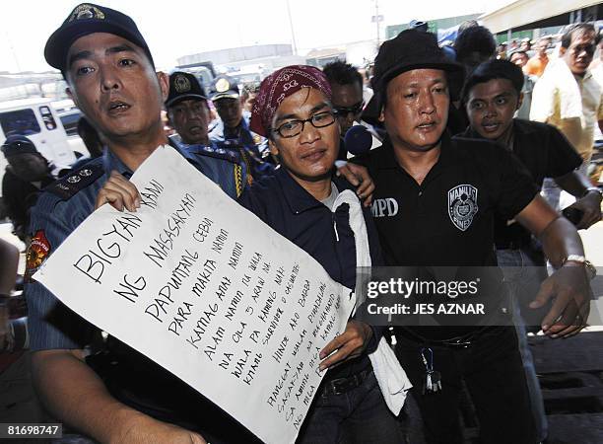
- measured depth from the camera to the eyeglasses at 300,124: 121cm
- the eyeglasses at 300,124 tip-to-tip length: 15cm
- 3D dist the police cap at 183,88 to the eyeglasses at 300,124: 149cm
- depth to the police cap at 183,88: 252cm
